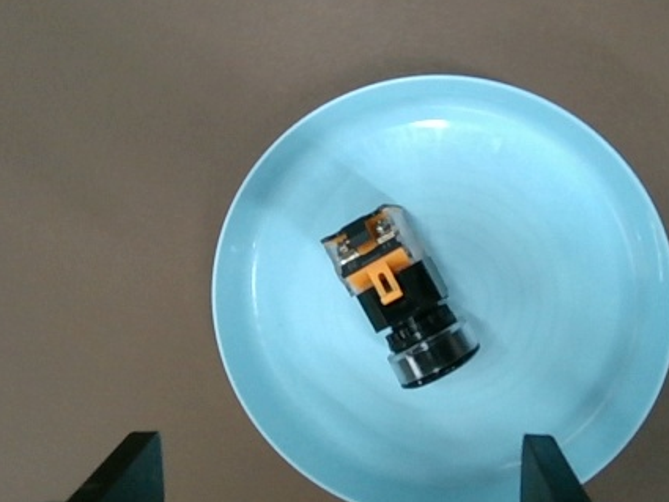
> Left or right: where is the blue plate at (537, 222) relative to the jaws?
From what I can see, right.
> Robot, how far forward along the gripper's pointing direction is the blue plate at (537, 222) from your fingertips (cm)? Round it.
9 centimeters forward.
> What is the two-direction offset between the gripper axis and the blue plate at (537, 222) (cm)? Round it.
It's 7 centimeters right and 6 centimeters up.
